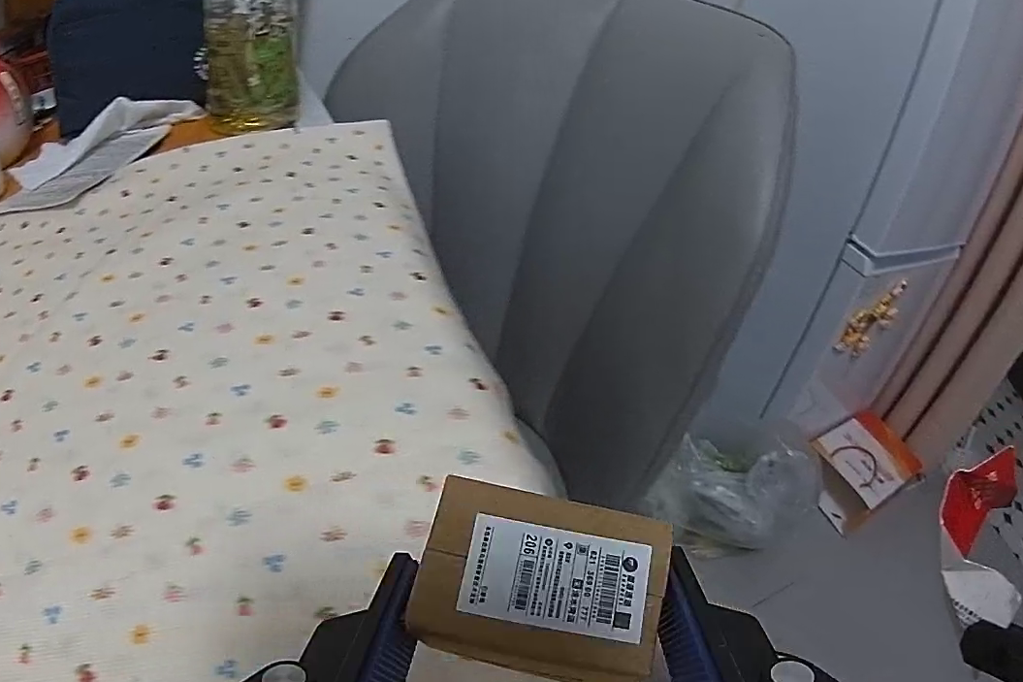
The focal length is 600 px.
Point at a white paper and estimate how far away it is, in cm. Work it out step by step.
Location: (531, 574)
Endpoints: (466, 561), (646, 595)
Size in the image = √((646 - 466)² + (595 - 561)²) = 183 px
Real size ≈ 3.2 cm
Depth = focal length · real size / size in the image = 600 · 3.2 / 183 = 10.5 cm
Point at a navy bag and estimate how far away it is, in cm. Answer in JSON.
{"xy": [127, 32], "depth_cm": 36.7}
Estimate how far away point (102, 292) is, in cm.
26.4
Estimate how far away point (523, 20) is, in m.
0.496
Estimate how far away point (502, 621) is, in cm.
9.6
